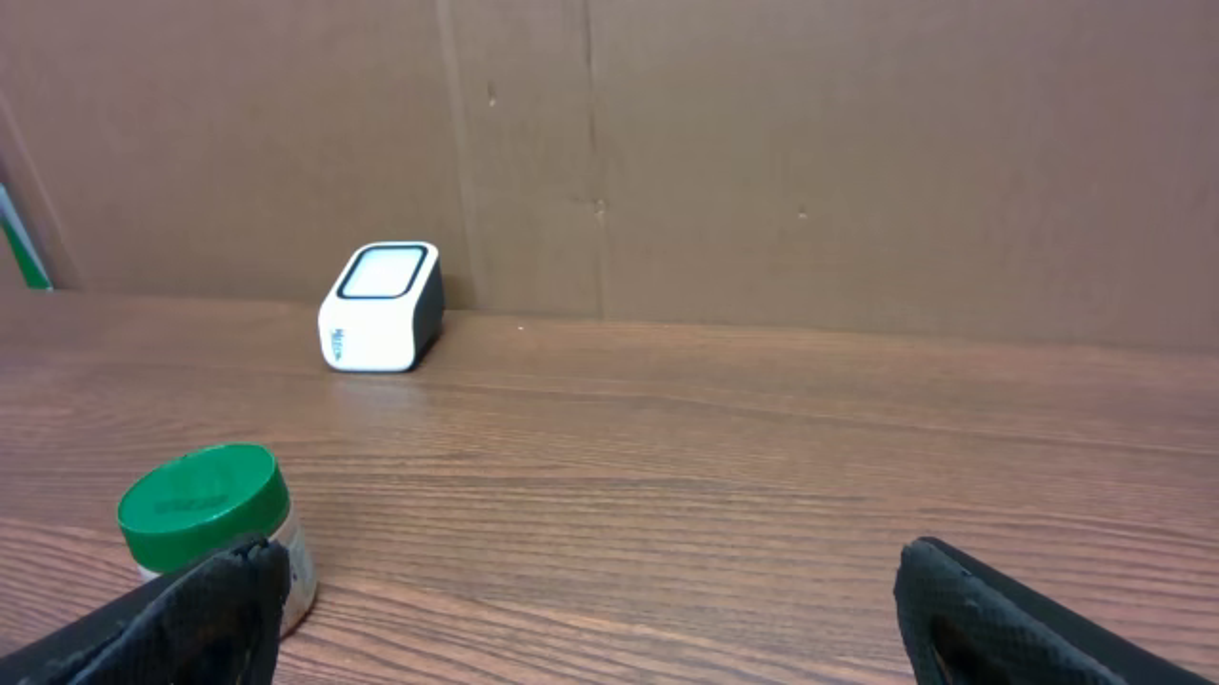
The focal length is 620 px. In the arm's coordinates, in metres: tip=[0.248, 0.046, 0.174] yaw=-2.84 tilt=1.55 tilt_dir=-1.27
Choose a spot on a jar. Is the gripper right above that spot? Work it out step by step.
Jar: pixel (210, 497)
Going straight down, the gripper lands: below the image
Gap right in the image ~ -0.185 m
Gap up in the image ~ 0.147 m
Image right, in the arm's axes = (cos(yaw), sin(yaw)) = (cos(-2.84), sin(-2.84)) = (-0.955, -0.297)
Image up, in the arm's axes = (-sin(yaw), cos(yaw)) = (0.297, -0.955)
Move = gap right * image right + gap up * image up = -0.185 * (-0.955, -0.297) + 0.147 * (0.297, -0.955) = (0.220, -0.085) m
Target = tip + move = (0.248, 0.046) + (0.220, -0.085) = (0.468, -0.039) m
Distance to move = sqrt(0.220**2 + (-0.085)**2) = 0.236 m
Lined up (within 0.02 m)? 0.236 >= 0.02, so no
